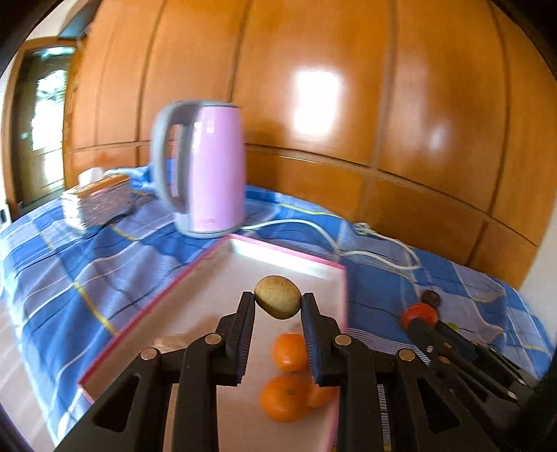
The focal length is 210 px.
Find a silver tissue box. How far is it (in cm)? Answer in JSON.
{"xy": [93, 204], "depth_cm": 31.7}
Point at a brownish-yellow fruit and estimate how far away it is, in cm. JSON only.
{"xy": [277, 294], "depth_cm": 11.4}
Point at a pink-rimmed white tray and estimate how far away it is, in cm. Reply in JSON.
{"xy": [205, 292], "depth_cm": 24.9}
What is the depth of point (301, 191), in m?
0.51
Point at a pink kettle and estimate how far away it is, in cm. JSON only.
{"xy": [209, 165], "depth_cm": 31.4}
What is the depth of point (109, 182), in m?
0.35
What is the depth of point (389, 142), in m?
0.40
